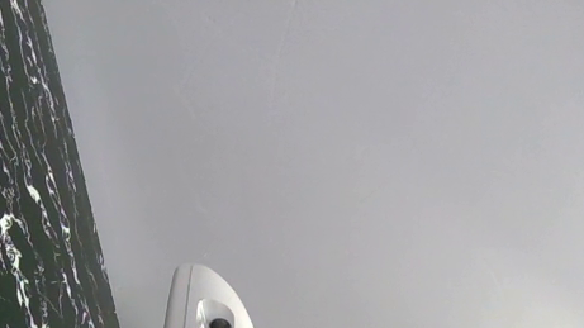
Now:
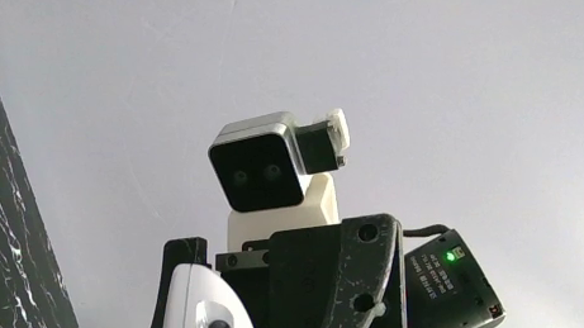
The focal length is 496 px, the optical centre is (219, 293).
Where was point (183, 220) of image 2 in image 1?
[224, 217]
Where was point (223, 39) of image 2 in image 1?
[281, 39]
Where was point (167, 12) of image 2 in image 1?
[229, 8]
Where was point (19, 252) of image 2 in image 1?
[68, 231]
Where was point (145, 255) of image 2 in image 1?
[183, 247]
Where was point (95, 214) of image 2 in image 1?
[140, 202]
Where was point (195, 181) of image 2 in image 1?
[241, 177]
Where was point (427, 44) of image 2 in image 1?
[486, 57]
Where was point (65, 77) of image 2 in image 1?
[123, 66]
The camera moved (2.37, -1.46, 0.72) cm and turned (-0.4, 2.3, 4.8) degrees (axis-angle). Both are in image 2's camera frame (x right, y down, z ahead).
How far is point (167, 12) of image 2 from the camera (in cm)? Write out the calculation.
Match in image 1: (229, 8)
Lens distortion: small
With the camera's turn undone = (229, 8) rotated by (0.4, -2.3, -4.8) degrees = (185, 4)
Shift in x = 185 − 167 = 18 px
Pixels from centre = 185 − 219 = -34 px
Depth = (focal length × move right − pixels from centre × move ahead) / shift = (496 × 2.37 − (-34) × 0.72) / 18 = (1175.52 − (-24.48)) / 18 = 1200 / 18 = 66.7 cm
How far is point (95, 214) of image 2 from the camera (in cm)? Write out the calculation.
Match in image 1: (140, 202)
Lens distortion: small
With the camera's turn undone = (140, 202) rotated by (0.4, -2.3, -4.8) degrees = (112, 206)
Shift in x = 112 − 95 = 17 px
Pixels from centre = 112 − 219 = -107 px
Depth = (focal length × move right − pixels from centre × move ahead) / shift = (496 × 2.37 − (-107) × 0.72) / 17 = (1175.52 − (-77.04)) / 17 = 1252.56 / 17 = 73.7 cm
